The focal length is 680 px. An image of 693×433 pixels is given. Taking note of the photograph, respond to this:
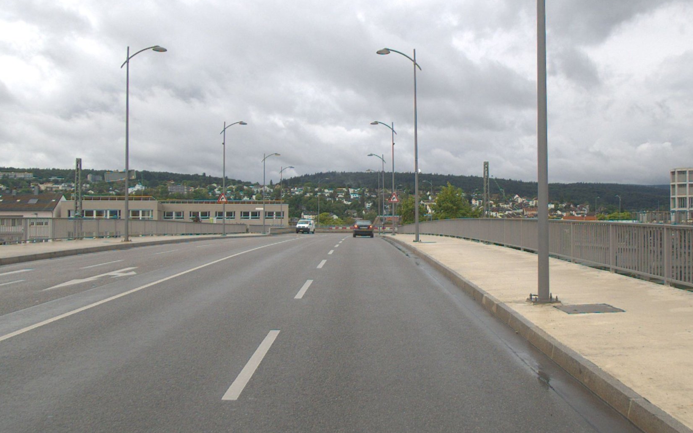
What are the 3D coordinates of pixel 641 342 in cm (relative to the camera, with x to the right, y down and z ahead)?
(320, 130, 729)

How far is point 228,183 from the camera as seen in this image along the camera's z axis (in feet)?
179

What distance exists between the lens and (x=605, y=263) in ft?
45.8

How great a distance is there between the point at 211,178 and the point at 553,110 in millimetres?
46250

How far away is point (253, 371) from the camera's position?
665cm

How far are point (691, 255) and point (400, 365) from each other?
5.82m

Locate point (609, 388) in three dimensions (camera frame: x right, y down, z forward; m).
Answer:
(2.22, 1.39, 5.68)

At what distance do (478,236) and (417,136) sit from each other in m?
5.60

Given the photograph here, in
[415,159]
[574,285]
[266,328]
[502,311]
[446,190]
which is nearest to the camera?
[266,328]

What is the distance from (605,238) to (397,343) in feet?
24.9

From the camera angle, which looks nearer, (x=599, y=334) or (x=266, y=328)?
(x=599, y=334)

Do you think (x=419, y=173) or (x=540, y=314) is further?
(x=419, y=173)

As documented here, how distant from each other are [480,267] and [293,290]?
504 centimetres

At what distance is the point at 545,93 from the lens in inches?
381

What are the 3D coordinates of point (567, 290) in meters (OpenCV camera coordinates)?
(3.73, 1.19, 11.40)

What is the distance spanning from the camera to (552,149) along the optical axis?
9.82 m

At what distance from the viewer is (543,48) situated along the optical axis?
9692 mm

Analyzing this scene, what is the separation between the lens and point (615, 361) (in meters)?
6.45

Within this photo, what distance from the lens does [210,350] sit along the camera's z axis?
7.72 metres

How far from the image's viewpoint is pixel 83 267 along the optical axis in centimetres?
1729

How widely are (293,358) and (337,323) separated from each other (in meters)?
2.14

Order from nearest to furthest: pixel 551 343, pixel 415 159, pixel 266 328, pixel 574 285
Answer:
pixel 551 343 < pixel 266 328 < pixel 574 285 < pixel 415 159

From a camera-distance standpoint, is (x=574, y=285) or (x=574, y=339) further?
(x=574, y=285)
